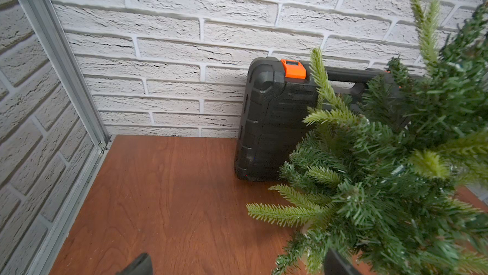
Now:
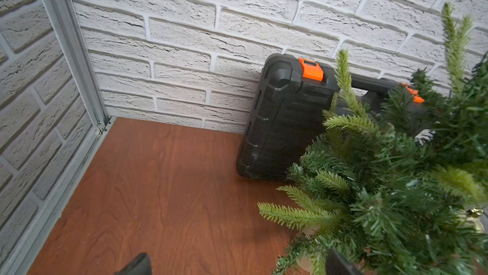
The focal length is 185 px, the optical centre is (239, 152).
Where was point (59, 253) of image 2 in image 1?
[68, 271]
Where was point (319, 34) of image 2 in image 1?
[303, 33]
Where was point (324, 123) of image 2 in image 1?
[304, 120]
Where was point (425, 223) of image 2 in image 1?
[416, 208]
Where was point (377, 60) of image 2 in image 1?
[365, 51]
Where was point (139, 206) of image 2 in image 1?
[142, 219]
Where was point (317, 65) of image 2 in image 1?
[300, 63]
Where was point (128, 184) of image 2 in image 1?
[130, 199]
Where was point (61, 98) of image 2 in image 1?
[61, 123]
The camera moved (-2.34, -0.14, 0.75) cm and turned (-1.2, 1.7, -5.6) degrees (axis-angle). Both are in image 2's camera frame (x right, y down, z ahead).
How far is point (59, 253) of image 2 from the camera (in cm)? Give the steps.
In image 1: (68, 271)
Lens distortion: small, but non-square pixels can throw off triangulation
Depth by eye: about 31.0 cm
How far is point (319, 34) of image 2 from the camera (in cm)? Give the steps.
In image 1: (303, 33)
Lens distortion: small, but non-square pixels can throw off triangulation
Depth by eye: about 43.7 cm
